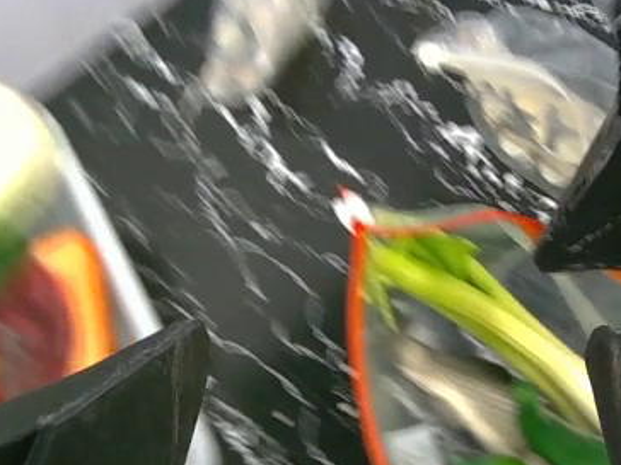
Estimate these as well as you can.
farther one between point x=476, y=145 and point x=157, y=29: point x=157, y=29
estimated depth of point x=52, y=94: 69.1 cm
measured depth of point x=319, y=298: 53.8 cm
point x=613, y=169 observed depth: 20.6 cm
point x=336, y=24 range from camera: 67.8 cm
